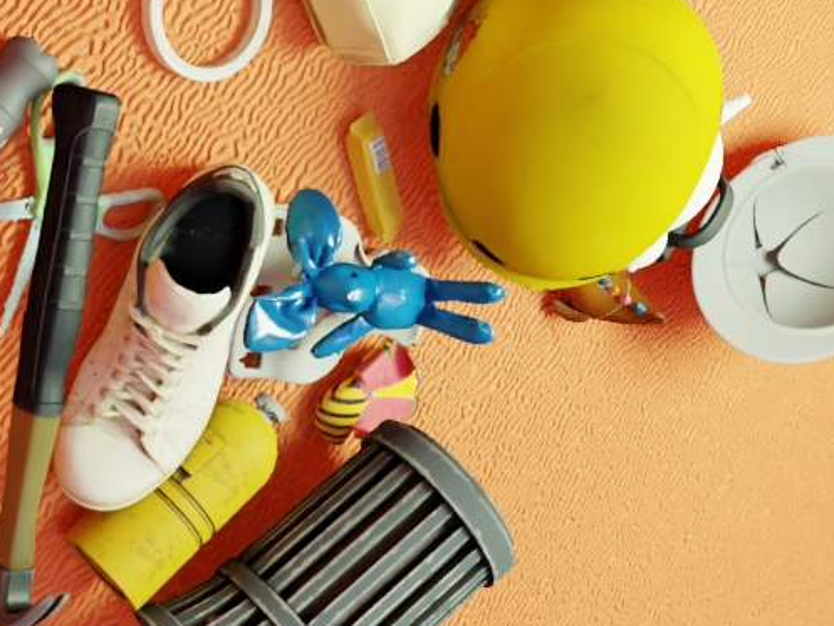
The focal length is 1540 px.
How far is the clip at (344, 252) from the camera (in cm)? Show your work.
Edges: (240, 333), (422, 333)
Real size across the view ≈ 12.7 cm
Size in pixels = 422 − 240 = 182 px
Depth = focal length × real size ÷ size in pixels = 1540 × 12.7 ÷ 182 = 107.5 cm
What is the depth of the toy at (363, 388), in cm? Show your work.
Edges: (323, 437), (415, 364)
Real size across the view ≈ 8.7 cm
Size in pixels = √((415 − 323)² + (437 − 364)²) = 117 px
Depth = focal length × real size ÷ size in pixels = 1540 × 8.7 ÷ 117 = 114.5 cm
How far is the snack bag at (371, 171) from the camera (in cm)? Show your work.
Edges: (359, 115), (392, 242)
Real size across the view ≈ 9.3 cm
Size in pixels = √((392 − 359)² + (242 − 115)²) = 131 px
Depth = focal length × real size ÷ size in pixels = 1540 × 9.3 ÷ 131 = 109.3 cm
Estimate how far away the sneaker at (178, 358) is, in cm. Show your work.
Edges: (250, 169), (86, 509)
Real size across the view ≈ 23.6 cm
Size in pixels = √((250 − 86)² + (509 − 169)²) = 377 px
Depth = focal length × real size ÷ size in pixels = 1540 × 23.6 ÷ 377 = 96.4 cm
